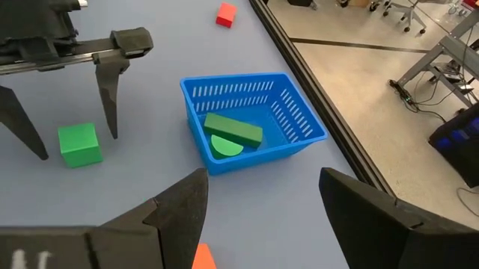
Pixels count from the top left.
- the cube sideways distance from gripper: left by 158 millimeters
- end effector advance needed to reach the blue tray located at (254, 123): 222 millimeters
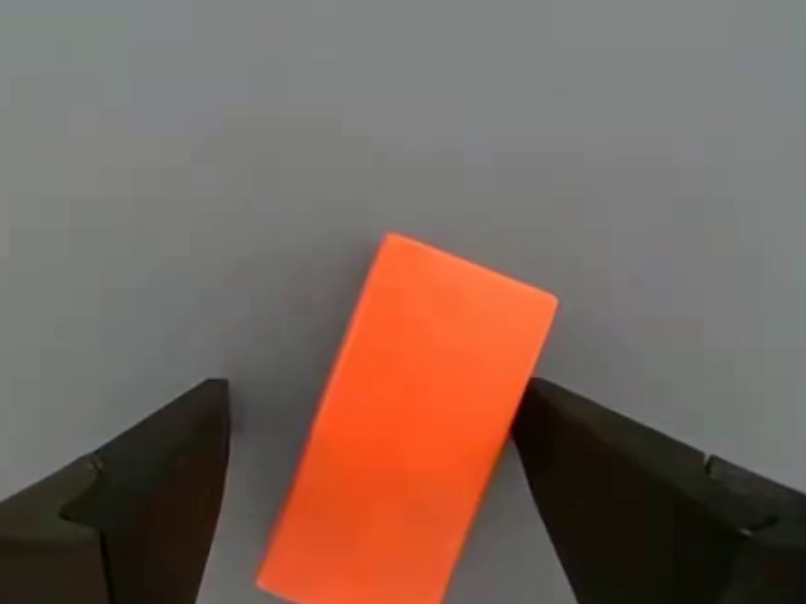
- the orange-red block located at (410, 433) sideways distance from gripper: right by 4 millimeters
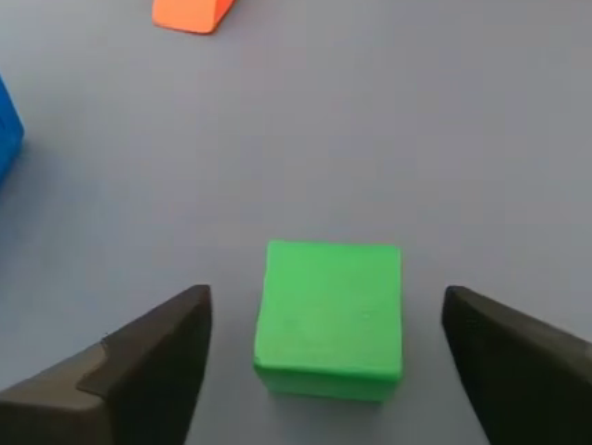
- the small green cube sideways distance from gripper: left by 1 millimeter
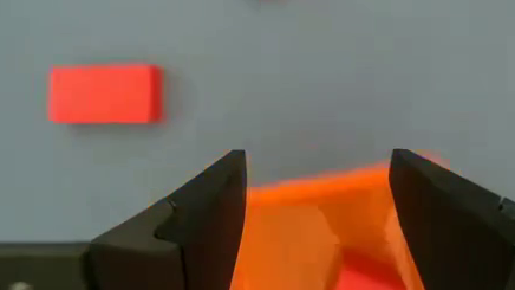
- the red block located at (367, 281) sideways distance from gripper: right by 26 millimeters
